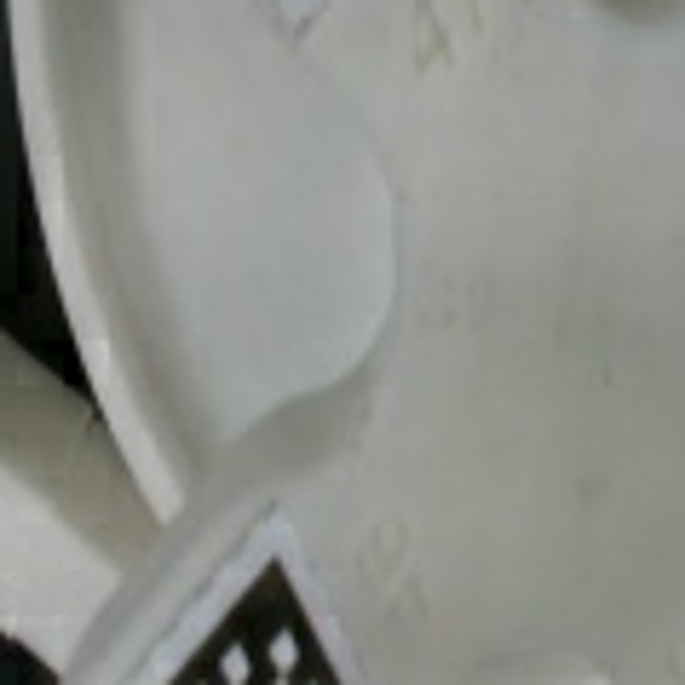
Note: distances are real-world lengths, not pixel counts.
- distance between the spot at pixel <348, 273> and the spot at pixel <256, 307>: 2.3 cm.
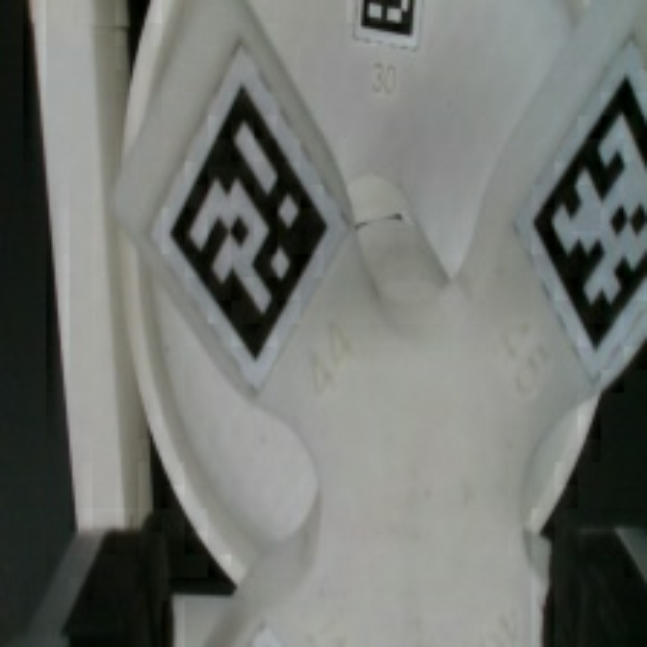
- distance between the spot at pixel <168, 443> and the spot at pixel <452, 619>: 13.8 cm.
